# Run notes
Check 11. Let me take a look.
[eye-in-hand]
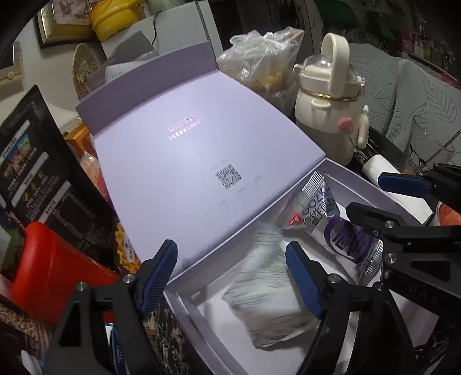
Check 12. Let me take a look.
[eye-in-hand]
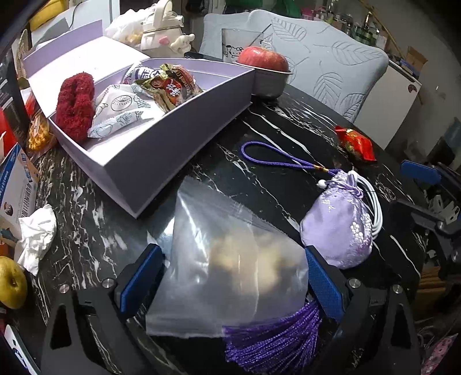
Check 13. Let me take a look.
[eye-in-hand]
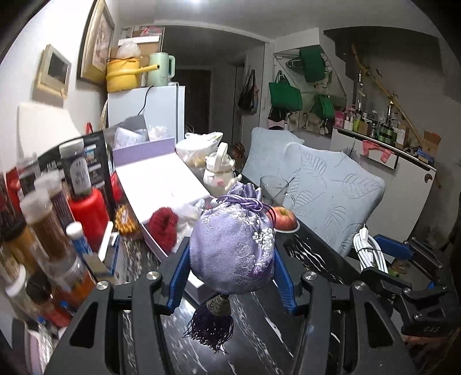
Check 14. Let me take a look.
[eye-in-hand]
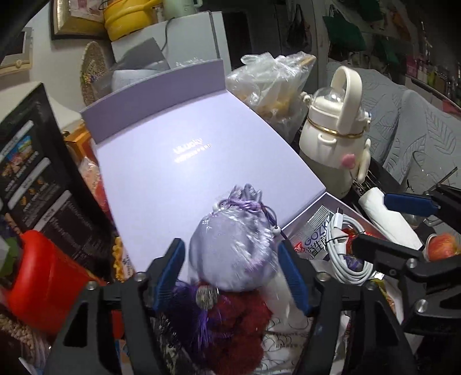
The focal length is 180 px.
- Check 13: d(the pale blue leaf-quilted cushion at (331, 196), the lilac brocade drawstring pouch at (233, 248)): 582 millimeters
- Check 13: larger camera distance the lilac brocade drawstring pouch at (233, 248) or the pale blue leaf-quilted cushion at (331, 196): the pale blue leaf-quilted cushion
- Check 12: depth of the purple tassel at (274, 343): 73 millimeters
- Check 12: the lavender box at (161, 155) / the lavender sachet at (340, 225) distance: 139 millimeters
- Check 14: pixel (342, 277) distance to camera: 116 millimeters
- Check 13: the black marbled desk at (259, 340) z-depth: 214 millimeters
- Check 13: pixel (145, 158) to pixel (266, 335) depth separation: 302 millimeters
